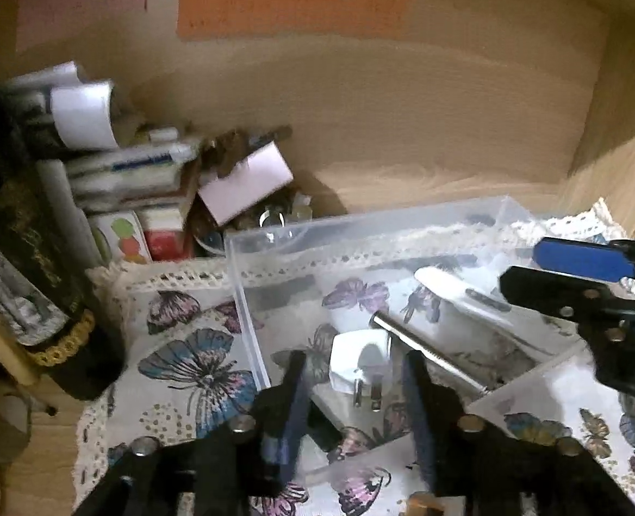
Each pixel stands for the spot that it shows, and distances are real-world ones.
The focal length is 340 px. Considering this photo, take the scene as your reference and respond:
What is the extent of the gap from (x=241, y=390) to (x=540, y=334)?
21.8 cm

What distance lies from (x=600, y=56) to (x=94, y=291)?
2.095ft

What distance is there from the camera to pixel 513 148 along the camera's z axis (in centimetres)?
36.7

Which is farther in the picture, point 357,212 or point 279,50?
point 357,212

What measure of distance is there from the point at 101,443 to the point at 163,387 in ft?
0.213

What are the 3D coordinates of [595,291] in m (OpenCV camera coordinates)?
(0.106, 0.012, 0.096)

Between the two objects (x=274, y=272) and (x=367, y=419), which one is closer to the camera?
(x=367, y=419)

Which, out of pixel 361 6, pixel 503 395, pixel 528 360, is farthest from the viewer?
pixel 361 6

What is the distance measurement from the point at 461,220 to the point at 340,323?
153 mm

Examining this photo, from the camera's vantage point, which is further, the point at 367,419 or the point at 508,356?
the point at 508,356

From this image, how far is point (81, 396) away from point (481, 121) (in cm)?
47.8

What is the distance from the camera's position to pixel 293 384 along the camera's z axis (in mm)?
99

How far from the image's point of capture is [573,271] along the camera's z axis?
0.454 ft

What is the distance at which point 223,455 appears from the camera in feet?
0.207

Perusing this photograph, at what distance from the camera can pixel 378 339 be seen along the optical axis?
0.649 ft

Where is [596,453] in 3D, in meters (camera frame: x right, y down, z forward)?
(0.200, 0.143, 0.147)

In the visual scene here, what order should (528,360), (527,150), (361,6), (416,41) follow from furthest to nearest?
(527,150) → (416,41) → (361,6) → (528,360)

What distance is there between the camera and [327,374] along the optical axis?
0.218 metres

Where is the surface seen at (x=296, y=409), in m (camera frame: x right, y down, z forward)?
(-0.007, 0.043, 0.088)

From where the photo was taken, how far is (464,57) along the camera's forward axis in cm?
28.5

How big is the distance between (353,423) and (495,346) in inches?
5.24

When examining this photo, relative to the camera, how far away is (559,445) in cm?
5.4

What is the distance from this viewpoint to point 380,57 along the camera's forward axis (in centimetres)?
27.8
